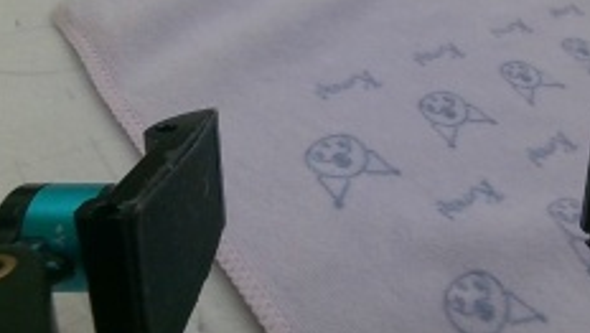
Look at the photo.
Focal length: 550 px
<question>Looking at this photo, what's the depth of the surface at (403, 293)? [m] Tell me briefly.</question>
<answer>0.146 m, roughly.</answer>
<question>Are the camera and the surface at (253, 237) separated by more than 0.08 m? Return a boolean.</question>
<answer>True</answer>
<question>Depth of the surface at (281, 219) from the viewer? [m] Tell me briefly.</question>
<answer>About 0.155 m.</answer>
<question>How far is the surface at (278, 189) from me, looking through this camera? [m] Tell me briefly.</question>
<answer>Looks like 0.162 m.</answer>
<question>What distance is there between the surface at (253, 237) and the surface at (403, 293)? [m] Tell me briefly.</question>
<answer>Roughly 0.042 m.</answer>
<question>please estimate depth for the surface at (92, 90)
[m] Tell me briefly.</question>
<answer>Maybe 0.174 m.</answer>
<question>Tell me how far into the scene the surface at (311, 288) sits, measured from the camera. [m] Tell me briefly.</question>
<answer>Estimated at 0.142 m.</answer>
